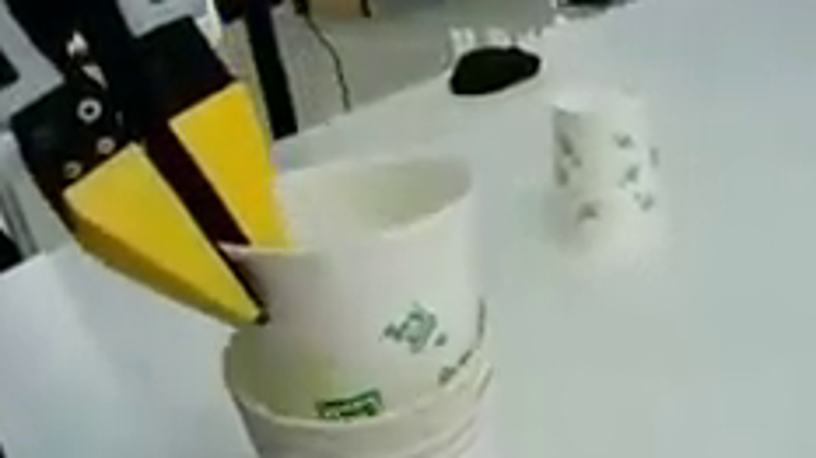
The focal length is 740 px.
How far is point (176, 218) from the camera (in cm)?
14.5
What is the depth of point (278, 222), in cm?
15.8
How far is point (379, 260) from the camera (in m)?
0.15
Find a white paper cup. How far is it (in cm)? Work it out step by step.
Position in the image: (372, 298)
Edges: (261, 298), (477, 278)
Size in the image = √((477 - 261)² + (298 - 278)²) = 217 px
Real size ≈ 4.9 cm
Distance from the camera = focal length × real size / size in the image = 740 × 4.9 / 217 = 16.7 cm
